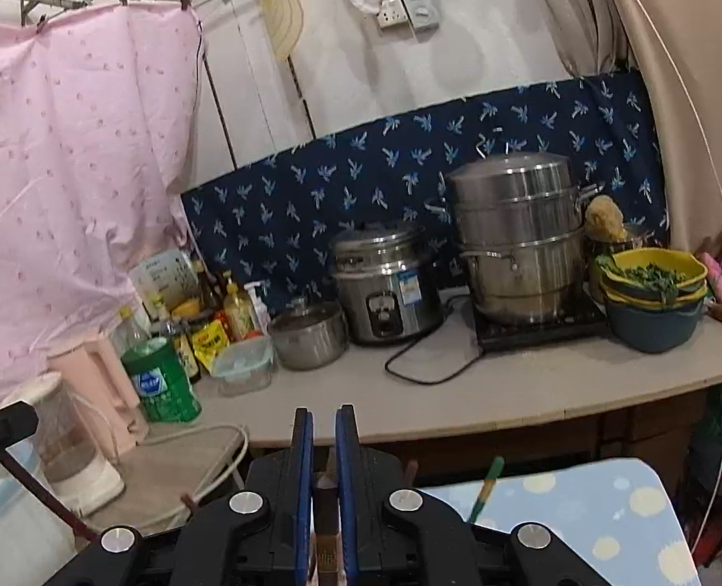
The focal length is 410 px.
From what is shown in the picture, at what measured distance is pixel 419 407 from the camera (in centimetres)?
70.6

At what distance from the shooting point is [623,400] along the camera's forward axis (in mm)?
562

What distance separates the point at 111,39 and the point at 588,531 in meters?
1.493

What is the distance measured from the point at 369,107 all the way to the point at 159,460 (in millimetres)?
1080

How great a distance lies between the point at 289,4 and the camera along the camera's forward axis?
840 millimetres

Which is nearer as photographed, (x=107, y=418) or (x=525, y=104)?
(x=107, y=418)

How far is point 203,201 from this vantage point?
4.082 ft

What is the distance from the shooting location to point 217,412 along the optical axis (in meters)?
0.851

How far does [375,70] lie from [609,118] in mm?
683

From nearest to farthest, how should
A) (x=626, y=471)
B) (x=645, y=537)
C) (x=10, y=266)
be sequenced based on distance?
(x=645, y=537) → (x=626, y=471) → (x=10, y=266)

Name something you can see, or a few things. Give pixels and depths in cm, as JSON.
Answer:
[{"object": "dotted blue cloth", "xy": [589, 512], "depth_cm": 41.1}, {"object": "grey counter", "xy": [522, 392], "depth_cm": 66.5}, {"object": "green-handled utensil", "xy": [488, 483], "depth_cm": 30.3}, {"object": "green detergent bottle", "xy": [162, 382], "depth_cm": 77.9}, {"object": "steel steamer pot", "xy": [522, 246], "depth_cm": 72.9}, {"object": "rice cooker", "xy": [382, 286], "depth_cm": 91.3}]

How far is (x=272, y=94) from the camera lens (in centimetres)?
119.1

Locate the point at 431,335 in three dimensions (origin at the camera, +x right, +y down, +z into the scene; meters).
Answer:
(0.168, 0.101, 0.976)

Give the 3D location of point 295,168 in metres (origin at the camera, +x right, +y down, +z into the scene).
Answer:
(-0.185, -0.362, 1.147)

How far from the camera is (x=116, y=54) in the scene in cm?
88.2

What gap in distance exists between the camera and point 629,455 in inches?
27.86

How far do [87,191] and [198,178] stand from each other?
18.24 inches

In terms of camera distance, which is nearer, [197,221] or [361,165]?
[361,165]
